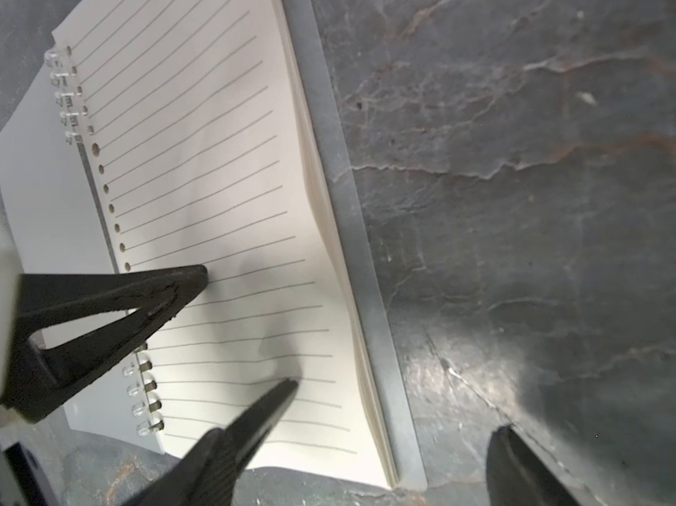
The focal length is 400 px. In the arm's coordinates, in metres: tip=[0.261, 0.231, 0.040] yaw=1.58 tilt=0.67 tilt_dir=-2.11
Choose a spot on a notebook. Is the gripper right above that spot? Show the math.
Notebook: pixel (373, 309)
Going straight down, the gripper lands at: (422, 384)
Offset right in the picture ≈ -0.018 m
Offset up in the picture ≈ 0.019 m
Picture right, in the arm's axes = (cos(yaw), sin(yaw)) = (cos(1.58), sin(1.58)) = (-0.009, 1.000)
Picture up, in the arm's axes = (-sin(yaw), cos(yaw)) = (-1.000, -0.009)
Move = offset right * picture right + offset up * picture up = -0.018 * (-0.009, 1.000) + 0.019 * (-1.000, -0.009) = (-0.019, -0.018) m
Goal = tip + move = (0.261, 0.231) + (-0.019, -0.018) = (0.242, 0.213) m
Distance to move = sqrt((-0.019)^2 + (-0.018)^2) = 0.026 m
Lined up (within 0.02 m)? 0.026 >= 0.02, so no
